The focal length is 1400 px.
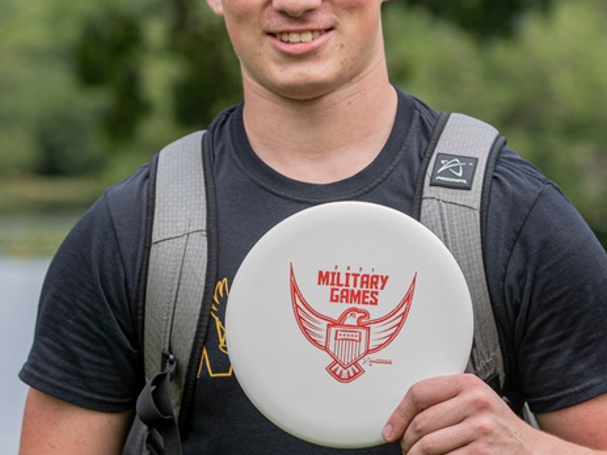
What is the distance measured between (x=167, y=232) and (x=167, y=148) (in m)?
0.16

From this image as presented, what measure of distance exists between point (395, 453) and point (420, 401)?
0.86ft

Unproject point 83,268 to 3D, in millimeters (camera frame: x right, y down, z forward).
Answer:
(-311, 57, 1990)

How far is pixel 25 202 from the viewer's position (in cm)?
5876

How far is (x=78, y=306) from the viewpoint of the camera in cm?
199

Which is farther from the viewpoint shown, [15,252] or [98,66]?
[15,252]

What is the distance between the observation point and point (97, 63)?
983 centimetres

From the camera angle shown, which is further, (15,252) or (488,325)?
(15,252)

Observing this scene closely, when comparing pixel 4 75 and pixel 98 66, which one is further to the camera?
pixel 4 75

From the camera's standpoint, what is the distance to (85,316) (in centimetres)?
199

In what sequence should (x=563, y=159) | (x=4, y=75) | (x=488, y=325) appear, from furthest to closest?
(x=4, y=75) → (x=563, y=159) → (x=488, y=325)

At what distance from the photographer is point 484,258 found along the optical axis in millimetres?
1889

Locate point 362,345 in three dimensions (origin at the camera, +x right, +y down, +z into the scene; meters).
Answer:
(0.08, 0.15, 1.83)

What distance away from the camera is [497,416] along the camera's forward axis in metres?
1.69

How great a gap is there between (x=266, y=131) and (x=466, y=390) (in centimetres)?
54

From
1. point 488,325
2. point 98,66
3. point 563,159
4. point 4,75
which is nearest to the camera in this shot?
point 488,325

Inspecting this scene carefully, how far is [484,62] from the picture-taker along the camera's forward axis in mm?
38116

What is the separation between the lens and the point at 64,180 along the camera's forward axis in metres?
70.0

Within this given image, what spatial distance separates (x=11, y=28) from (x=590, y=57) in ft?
153

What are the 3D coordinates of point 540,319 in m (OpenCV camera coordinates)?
(0.32, 0.12, 1.88)

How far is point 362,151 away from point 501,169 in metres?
0.21

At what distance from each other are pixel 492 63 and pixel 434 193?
37.0 m

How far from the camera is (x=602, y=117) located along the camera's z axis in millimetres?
38186
